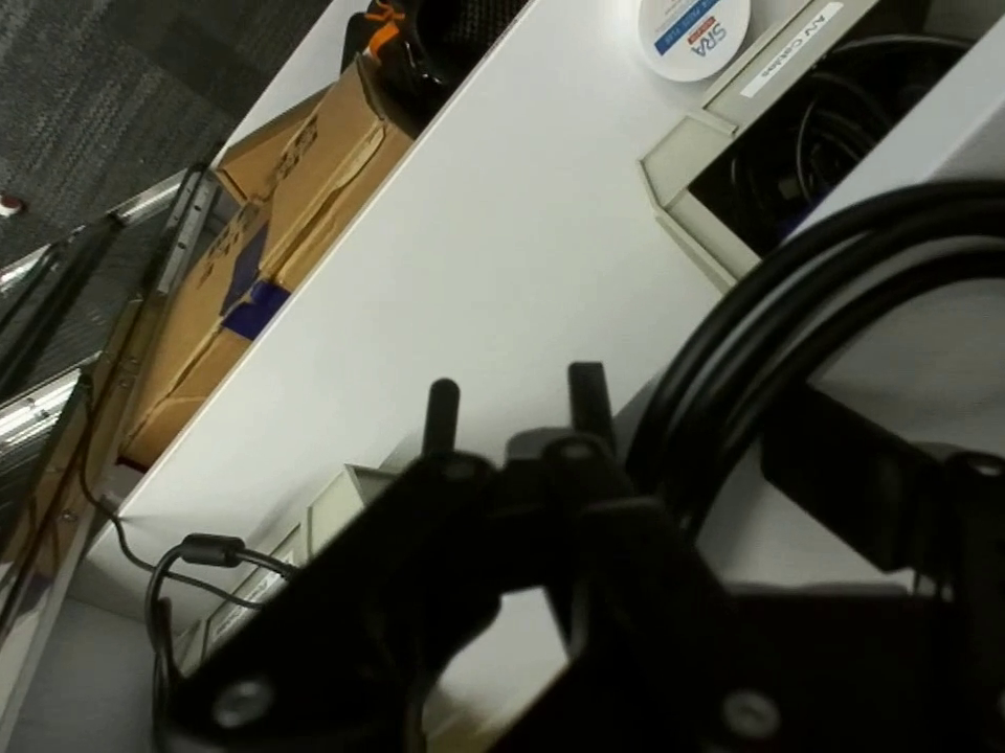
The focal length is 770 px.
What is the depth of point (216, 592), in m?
0.448
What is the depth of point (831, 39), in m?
0.360
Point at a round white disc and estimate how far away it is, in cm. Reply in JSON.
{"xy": [698, 37], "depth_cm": 40.1}
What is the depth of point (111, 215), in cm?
118.3
